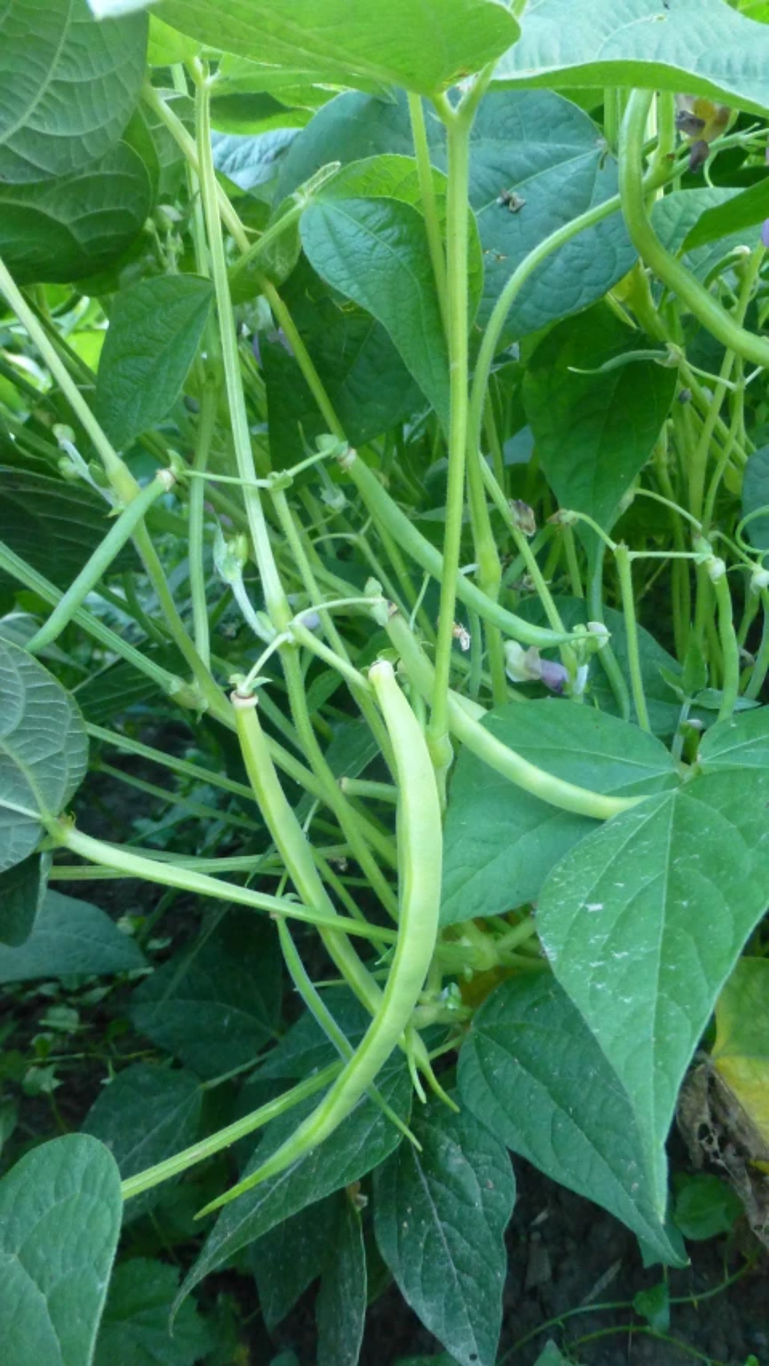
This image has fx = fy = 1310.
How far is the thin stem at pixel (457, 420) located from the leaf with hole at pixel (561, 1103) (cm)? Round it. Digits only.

17

